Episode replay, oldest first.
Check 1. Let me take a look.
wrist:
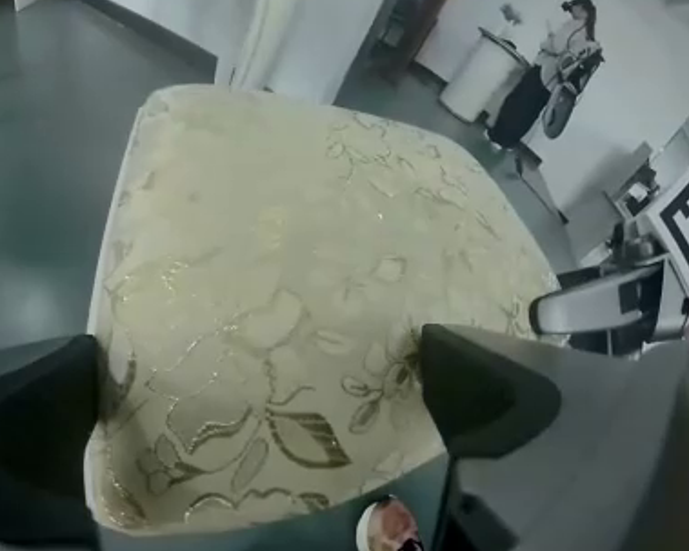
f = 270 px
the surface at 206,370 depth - 3 inches
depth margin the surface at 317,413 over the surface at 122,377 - 1 inch
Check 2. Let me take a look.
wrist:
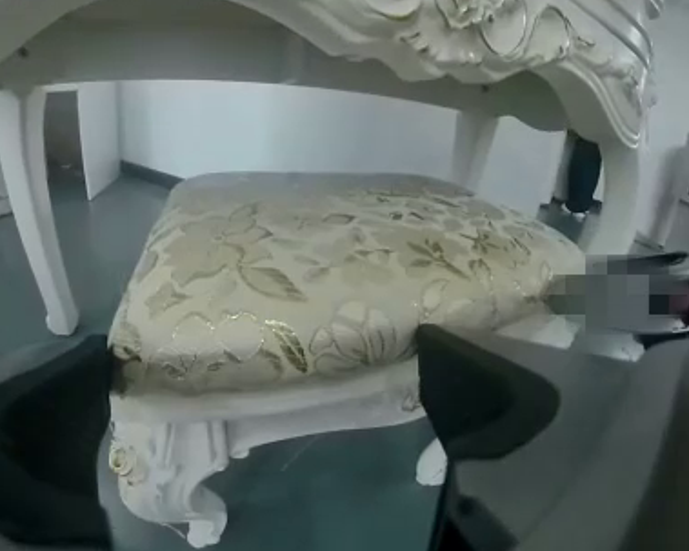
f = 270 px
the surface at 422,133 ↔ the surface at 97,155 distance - 66 inches
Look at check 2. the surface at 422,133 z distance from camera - 33 inches
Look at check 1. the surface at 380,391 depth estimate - 4 inches
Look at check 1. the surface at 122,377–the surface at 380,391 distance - 4 inches
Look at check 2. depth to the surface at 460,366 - 3 inches
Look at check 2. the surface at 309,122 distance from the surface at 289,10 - 38 inches
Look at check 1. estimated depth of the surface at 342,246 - 5 inches
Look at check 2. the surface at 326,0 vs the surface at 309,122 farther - the surface at 309,122
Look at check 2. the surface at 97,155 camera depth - 40 inches
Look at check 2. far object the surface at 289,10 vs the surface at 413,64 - the surface at 413,64
